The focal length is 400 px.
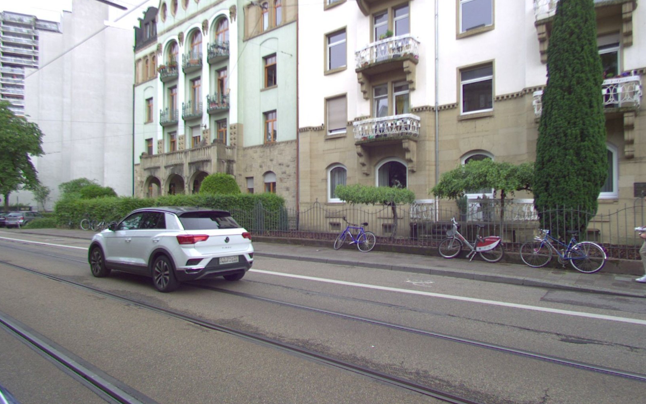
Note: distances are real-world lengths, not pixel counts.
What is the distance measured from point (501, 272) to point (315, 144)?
14553 mm

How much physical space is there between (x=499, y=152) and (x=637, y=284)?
8.99m

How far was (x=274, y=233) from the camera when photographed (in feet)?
22.7

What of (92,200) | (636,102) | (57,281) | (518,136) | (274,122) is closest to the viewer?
(57,281)

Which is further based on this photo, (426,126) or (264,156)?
(264,156)

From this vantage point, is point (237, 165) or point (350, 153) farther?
point (237, 165)

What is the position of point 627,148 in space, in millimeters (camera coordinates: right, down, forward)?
(9942, -1714, 13098)

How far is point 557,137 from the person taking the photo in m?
10.0

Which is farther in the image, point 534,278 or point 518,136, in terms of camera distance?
point 518,136

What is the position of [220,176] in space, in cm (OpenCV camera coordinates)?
(-534, -130, 2060)

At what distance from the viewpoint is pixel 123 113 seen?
40.4 metres

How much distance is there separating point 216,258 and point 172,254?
112 centimetres

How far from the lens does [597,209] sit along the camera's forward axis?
9925mm

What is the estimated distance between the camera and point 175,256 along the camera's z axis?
21.9ft

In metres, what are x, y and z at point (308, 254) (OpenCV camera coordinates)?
(-0.47, 1.64, 12.73)

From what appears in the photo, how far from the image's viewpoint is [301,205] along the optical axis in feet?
73.7

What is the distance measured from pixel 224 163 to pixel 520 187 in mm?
18173

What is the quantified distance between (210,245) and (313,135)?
16.7 metres

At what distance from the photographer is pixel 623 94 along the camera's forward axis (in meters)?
13.4

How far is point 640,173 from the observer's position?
43.1 ft

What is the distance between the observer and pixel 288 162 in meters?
23.4

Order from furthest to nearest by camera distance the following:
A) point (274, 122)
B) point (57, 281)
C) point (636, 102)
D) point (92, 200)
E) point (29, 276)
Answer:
point (92, 200), point (274, 122), point (636, 102), point (29, 276), point (57, 281)

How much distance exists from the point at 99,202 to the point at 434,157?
2126cm
